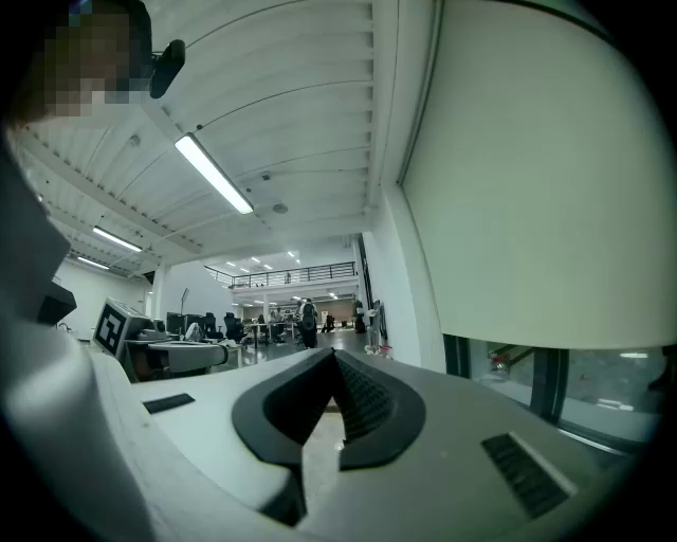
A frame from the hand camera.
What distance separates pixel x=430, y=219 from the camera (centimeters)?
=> 117 centimeters.
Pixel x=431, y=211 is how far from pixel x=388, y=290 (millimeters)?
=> I'd say 1236 millimeters.
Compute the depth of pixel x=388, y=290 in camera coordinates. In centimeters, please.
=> Pixel x=388, y=290 sits about 210 centimeters away.
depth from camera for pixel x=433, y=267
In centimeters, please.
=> 124 centimeters, roughly.
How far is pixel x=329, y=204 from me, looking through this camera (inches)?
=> Depth: 93 inches.
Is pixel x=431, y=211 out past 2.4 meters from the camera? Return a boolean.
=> False
